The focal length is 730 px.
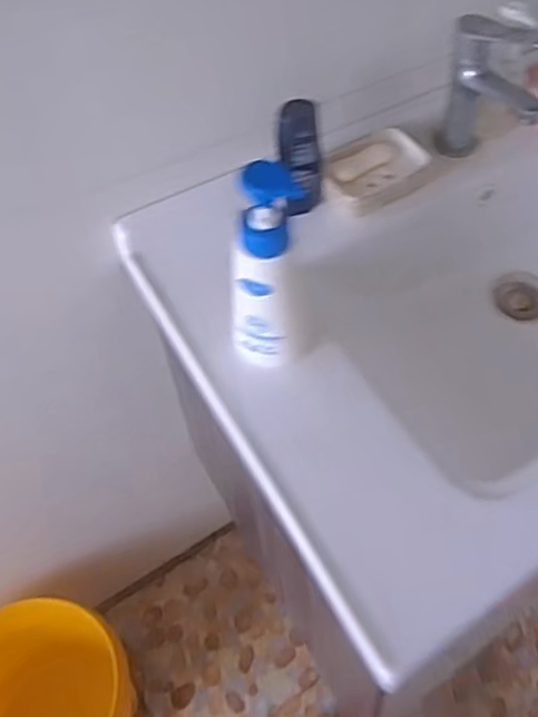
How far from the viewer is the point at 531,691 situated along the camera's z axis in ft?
4.16

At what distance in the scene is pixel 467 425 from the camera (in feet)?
2.71

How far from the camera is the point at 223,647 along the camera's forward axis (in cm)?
134.6

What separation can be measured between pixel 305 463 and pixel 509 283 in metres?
0.39

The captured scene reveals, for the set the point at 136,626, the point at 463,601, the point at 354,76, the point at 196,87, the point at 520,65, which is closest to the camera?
the point at 463,601

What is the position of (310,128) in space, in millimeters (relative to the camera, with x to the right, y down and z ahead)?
(40, -226, 688)

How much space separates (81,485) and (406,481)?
95.8 centimetres

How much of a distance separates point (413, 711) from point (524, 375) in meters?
0.69

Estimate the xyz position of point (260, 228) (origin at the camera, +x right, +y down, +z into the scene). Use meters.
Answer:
(-0.006, -0.098, 0.540)

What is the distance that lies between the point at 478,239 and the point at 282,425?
1.237ft

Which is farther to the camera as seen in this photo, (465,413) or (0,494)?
(0,494)

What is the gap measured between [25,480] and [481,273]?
957 millimetres

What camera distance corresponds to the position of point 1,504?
144.0 centimetres

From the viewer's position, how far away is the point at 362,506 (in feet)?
1.99

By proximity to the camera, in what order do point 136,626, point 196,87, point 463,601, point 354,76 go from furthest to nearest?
point 136,626, point 196,87, point 354,76, point 463,601

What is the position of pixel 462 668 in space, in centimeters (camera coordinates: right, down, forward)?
(33.3, 51.0, 128.9)

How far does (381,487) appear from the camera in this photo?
0.61 metres

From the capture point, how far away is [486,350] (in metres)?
0.83

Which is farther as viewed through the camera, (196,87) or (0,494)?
(0,494)

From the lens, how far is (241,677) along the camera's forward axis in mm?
1327

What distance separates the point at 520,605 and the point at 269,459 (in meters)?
0.91

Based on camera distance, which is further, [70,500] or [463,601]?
[70,500]

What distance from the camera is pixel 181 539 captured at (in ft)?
4.87
